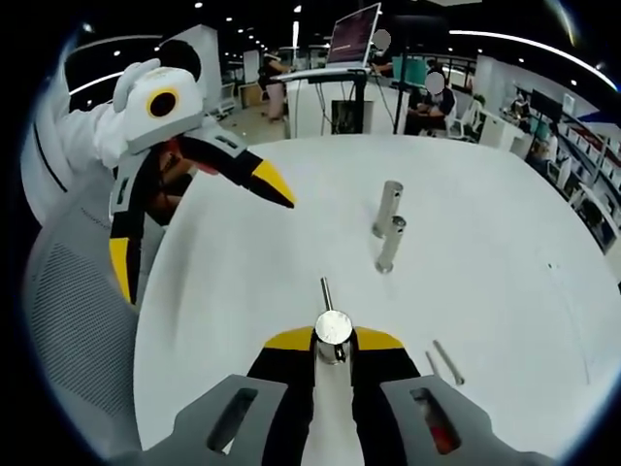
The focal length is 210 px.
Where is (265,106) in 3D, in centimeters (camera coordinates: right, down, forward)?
(-136.5, -309.2, 401.3)

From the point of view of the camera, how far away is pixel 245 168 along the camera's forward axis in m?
0.160

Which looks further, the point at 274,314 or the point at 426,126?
the point at 426,126

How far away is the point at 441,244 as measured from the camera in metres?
0.219

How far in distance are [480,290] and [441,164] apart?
311 mm

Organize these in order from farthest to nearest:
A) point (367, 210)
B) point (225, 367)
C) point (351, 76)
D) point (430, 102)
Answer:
point (430, 102) > point (351, 76) > point (367, 210) > point (225, 367)

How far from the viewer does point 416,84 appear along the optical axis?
1197 millimetres

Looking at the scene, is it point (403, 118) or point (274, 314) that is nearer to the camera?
point (274, 314)

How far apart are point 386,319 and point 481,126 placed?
3615 millimetres

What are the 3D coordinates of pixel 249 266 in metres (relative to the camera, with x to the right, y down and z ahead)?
(-0.076, 0.031, 0.204)

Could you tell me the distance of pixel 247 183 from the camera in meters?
0.167

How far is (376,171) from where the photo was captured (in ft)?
1.105

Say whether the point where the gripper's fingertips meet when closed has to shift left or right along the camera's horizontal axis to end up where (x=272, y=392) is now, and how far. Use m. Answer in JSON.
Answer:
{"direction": "left", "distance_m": 0.020}

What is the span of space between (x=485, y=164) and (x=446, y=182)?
0.257 m

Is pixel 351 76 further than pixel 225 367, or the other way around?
pixel 351 76

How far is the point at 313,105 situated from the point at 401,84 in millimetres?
756

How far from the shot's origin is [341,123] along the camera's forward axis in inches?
82.91

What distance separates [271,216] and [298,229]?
0.146 feet

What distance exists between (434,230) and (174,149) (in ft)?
1.046

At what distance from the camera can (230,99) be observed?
325.9 cm

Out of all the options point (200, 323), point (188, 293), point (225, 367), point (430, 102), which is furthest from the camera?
point (430, 102)

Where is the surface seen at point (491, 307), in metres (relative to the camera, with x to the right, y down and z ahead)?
(0.180, 0.075, 0.155)

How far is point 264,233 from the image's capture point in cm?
23.7

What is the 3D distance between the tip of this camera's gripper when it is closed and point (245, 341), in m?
0.078

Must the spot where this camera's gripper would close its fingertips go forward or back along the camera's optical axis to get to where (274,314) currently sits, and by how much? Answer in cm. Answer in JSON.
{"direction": "forward", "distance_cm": 4.2}

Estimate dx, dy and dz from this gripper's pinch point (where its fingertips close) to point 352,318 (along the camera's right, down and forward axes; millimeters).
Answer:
(21, 8, 39)

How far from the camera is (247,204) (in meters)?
0.278
